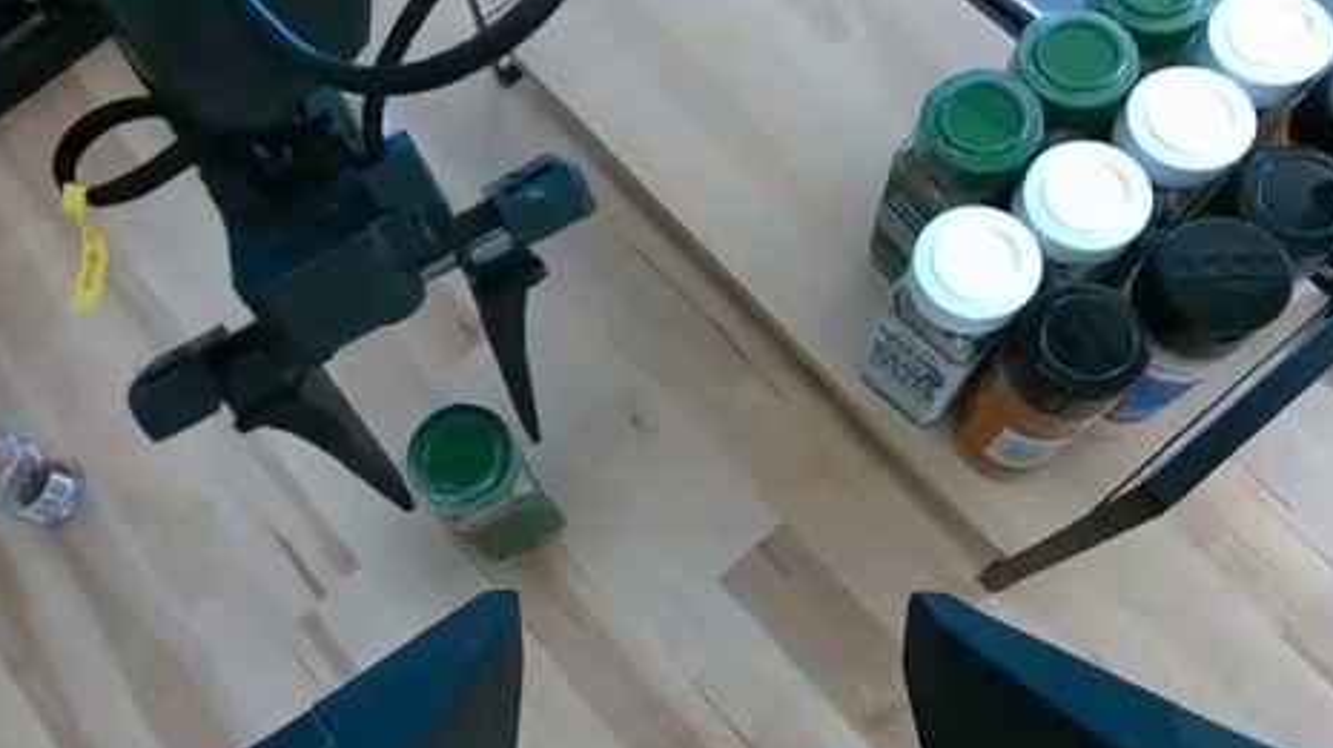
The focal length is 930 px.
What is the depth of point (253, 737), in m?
0.46
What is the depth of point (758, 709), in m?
0.44
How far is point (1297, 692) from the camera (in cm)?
41.7
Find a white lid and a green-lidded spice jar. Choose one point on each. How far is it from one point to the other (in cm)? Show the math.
White lid: at (973, 279), depth ≈ 32.5 cm
Green-lidded spice jar: at (961, 161), depth ≈ 34.0 cm
Difference in the image plane ≈ 4.6 cm
Depth difference = 34.0 - 32.5 = 1.5 cm
Straight-line distance = √(difference in the image plane² + depth difference²) = √(4.6² + 1.5²) = 4.8 cm
